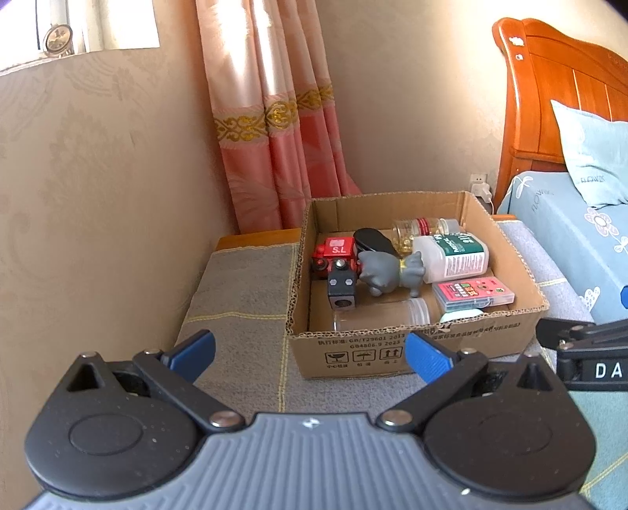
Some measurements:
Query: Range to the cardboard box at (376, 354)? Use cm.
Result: 24.8 cm from the camera.
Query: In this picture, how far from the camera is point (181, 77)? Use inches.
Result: It's about 15.0 in away.
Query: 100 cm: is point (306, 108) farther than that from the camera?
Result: No
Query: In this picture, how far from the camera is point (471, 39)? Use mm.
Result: Looks like 723 mm.
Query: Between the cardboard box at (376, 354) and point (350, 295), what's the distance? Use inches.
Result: Just about 2.6 in.
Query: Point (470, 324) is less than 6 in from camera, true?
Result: No
